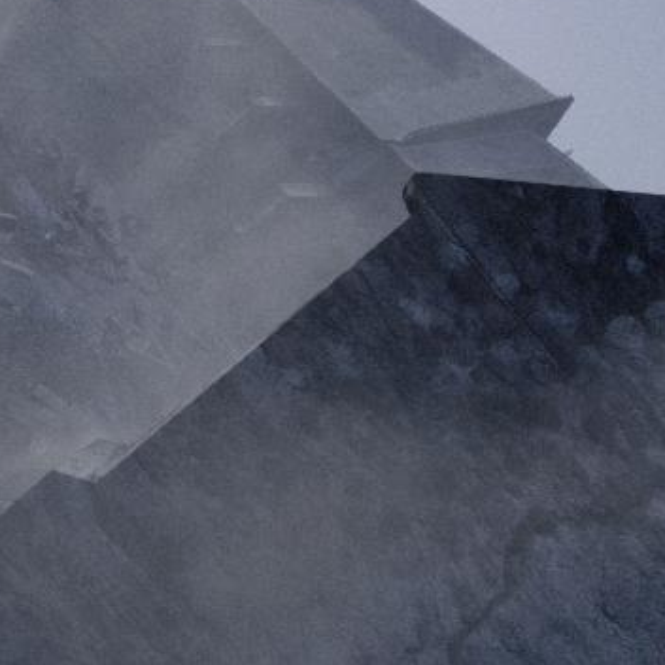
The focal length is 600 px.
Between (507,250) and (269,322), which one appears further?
(269,322)

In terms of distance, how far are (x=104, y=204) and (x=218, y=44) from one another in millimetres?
11202

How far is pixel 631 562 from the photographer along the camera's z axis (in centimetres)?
281

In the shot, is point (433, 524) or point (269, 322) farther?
point (269, 322)

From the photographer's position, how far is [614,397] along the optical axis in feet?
10.1

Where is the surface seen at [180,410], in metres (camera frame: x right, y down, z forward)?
(-0.84, 0.43, 3.27)

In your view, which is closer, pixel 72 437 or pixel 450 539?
pixel 450 539

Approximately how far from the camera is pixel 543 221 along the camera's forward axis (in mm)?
3044

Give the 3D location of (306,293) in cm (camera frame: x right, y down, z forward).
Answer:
(-82, -120, 1866)

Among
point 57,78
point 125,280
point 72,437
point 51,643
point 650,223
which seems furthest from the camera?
point 57,78

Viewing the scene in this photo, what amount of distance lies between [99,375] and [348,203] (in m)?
11.5

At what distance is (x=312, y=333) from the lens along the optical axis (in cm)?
317

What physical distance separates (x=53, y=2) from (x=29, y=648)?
13824 mm

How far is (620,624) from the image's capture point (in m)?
2.74

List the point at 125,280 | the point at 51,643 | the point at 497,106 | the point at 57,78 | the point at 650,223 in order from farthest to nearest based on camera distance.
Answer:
the point at 497,106, the point at 57,78, the point at 125,280, the point at 51,643, the point at 650,223

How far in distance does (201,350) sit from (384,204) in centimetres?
759

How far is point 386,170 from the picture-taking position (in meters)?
18.9

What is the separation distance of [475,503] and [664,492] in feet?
2.81

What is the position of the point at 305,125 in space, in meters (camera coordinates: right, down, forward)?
(-0.97, -7.02, 20.51)

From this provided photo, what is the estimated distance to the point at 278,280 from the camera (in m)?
19.0

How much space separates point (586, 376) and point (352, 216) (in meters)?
16.1

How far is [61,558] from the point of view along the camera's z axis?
3.34 meters

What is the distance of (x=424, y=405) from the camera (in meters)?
3.21
